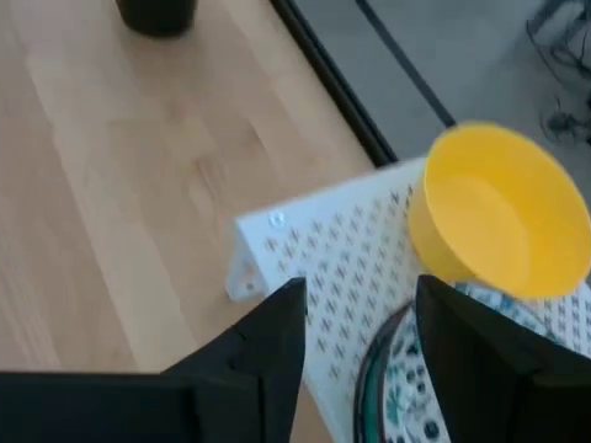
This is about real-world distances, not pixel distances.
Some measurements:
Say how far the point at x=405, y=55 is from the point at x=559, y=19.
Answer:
127 cm
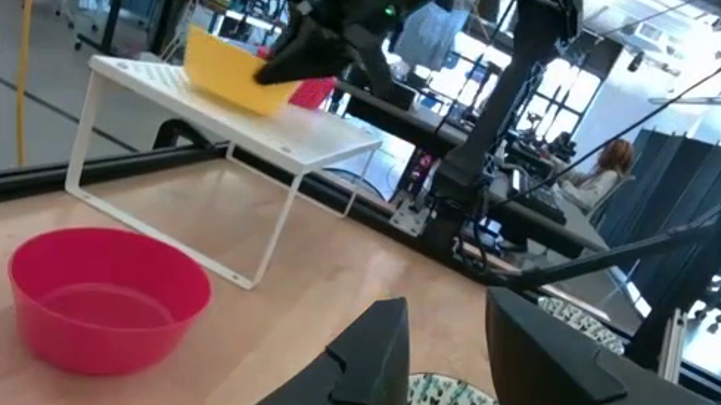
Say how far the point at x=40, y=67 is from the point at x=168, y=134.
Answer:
289 cm
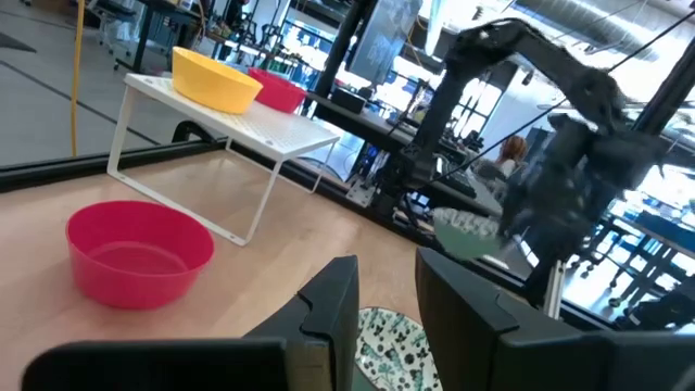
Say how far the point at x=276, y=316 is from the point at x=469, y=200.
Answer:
115 cm
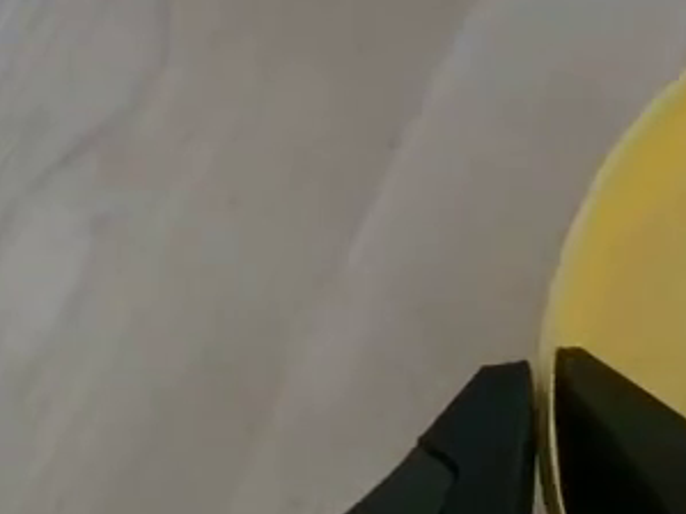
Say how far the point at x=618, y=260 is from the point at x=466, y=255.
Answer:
3 cm
